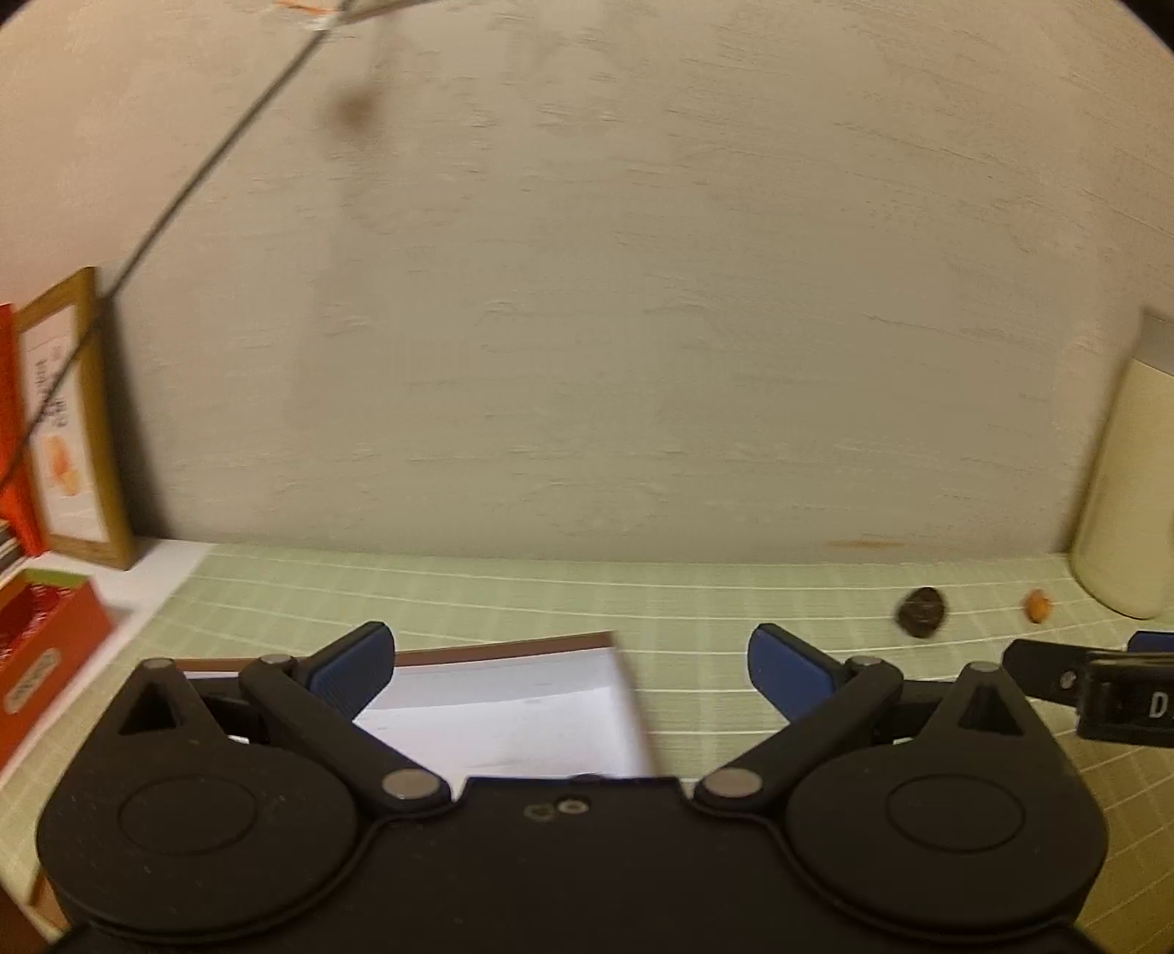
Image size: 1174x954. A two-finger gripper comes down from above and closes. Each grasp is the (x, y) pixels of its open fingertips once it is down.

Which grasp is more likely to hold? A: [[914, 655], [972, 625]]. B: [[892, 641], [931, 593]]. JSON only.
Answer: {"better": "B", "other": "misses"}

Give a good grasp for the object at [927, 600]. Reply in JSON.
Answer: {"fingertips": [[885, 606], [953, 632]]}

